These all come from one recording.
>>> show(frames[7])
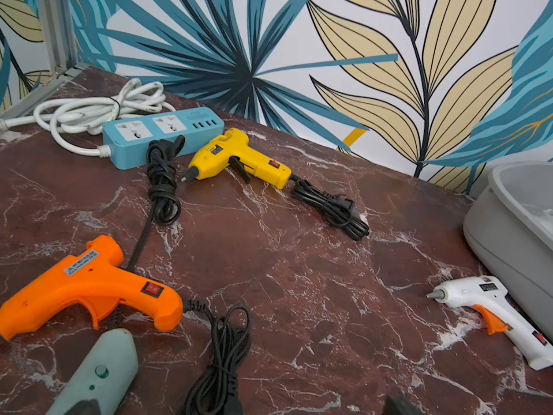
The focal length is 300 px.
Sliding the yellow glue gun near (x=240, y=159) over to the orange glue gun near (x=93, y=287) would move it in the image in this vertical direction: down.
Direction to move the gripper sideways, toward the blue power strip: left.
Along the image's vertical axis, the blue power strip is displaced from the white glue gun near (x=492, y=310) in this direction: up.
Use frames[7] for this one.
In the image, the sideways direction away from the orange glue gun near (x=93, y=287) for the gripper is right.
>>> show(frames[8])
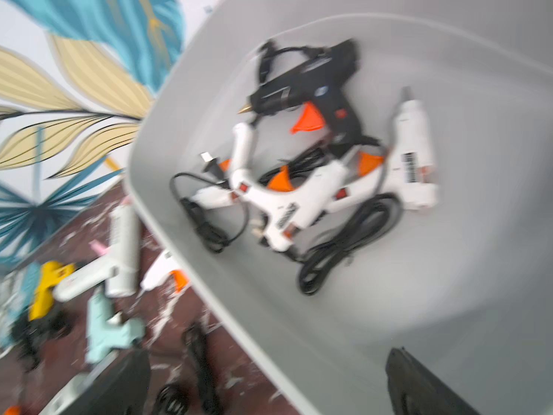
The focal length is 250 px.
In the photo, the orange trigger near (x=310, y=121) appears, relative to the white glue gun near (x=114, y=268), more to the right.
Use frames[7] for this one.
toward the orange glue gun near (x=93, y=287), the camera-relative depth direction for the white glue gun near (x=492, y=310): closer
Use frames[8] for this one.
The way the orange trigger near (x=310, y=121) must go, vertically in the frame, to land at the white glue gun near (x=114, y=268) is down.
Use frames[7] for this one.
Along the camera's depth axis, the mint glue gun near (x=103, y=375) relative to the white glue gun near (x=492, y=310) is closer.
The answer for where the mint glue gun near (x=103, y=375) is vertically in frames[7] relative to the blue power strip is down.
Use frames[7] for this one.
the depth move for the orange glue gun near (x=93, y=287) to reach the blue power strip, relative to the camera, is farther
